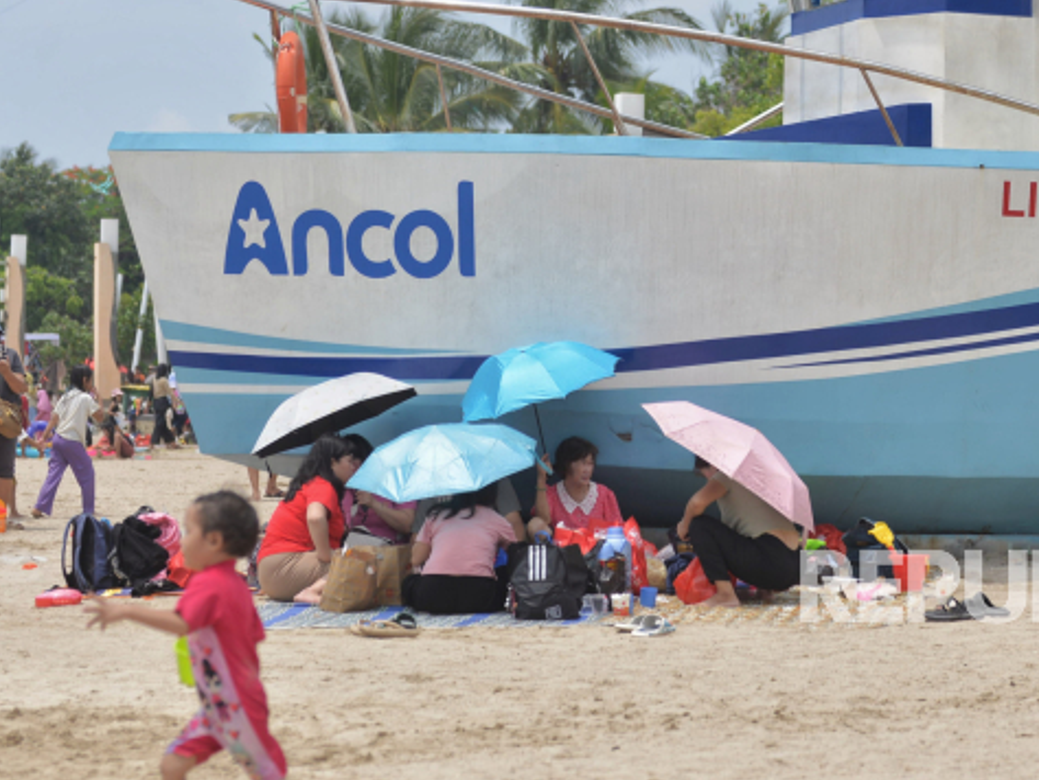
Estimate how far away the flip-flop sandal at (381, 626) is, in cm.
829.7
